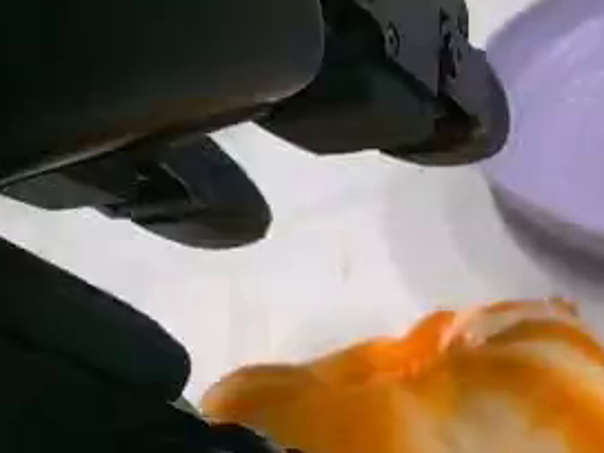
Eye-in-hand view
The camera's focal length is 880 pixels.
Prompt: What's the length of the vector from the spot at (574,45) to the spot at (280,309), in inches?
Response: 5.9 in

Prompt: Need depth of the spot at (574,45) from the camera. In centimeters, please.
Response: 32.6 cm

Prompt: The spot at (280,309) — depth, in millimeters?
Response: 280 mm

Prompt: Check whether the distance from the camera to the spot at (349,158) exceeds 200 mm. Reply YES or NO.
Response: YES

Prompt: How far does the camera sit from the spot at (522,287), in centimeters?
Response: 25.3 cm

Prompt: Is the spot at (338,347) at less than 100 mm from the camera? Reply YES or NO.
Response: NO

